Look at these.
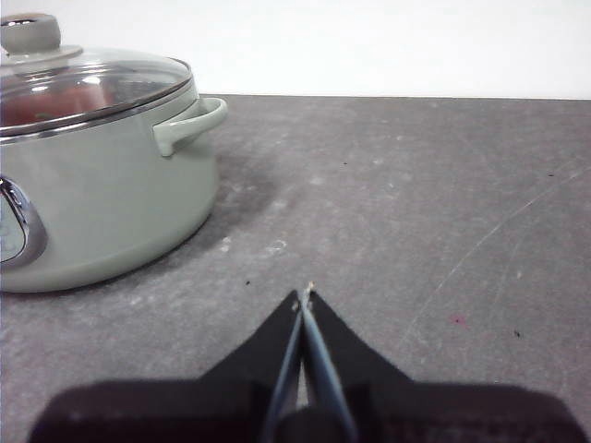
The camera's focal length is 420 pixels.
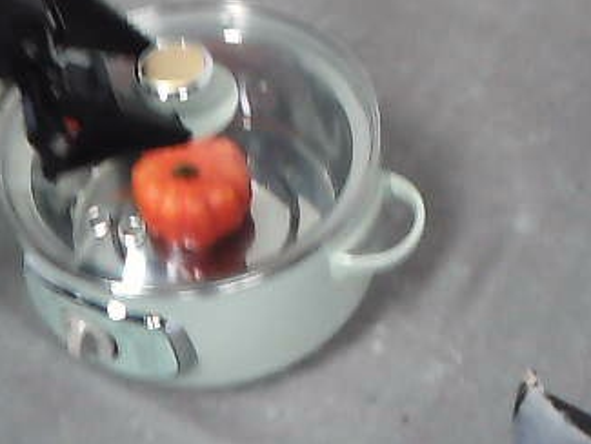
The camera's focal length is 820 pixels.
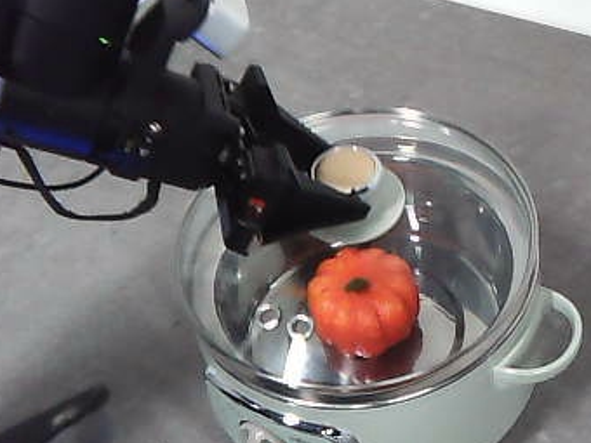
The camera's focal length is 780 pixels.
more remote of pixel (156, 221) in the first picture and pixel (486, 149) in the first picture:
Pixel (486, 149) in the first picture
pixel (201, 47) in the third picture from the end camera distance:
31.5 inches
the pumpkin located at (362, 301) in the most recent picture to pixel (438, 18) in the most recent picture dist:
20.3 inches
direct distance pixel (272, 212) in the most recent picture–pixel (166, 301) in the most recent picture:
10.4 inches
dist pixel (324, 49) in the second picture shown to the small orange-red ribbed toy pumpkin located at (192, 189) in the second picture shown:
5.0 inches
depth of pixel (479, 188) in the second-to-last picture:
25.5 inches
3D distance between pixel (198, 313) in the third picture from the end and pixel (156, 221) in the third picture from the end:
3.2 inches
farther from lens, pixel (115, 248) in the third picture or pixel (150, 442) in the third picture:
Pixel (115, 248) in the third picture
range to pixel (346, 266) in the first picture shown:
13.6 inches
